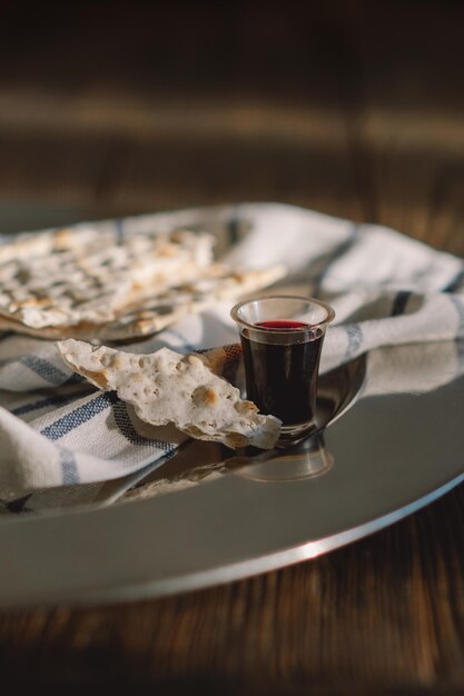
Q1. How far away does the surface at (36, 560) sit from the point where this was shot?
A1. Depth: 37.2cm.

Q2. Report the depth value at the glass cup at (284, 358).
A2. I'd estimate 45.5cm.

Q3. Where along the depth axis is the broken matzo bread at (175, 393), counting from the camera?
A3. Maybe 44.6cm.

